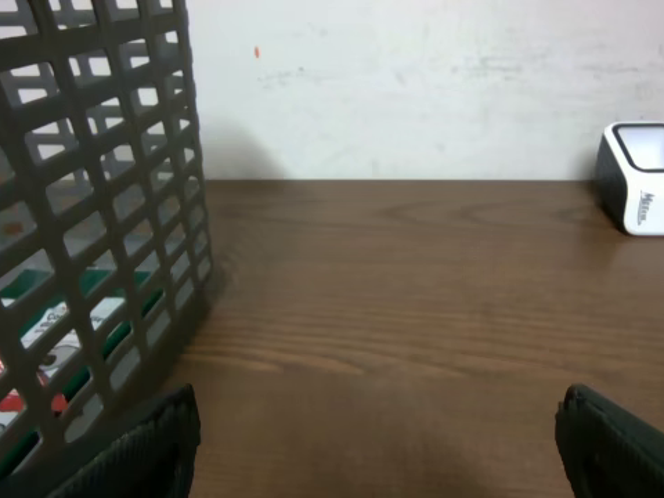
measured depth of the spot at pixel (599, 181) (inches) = 20.1
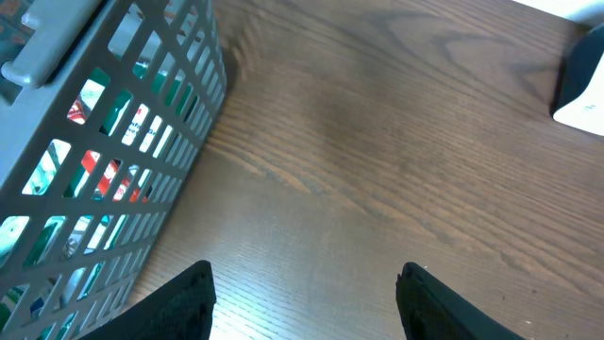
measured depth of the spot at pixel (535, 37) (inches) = 16.4
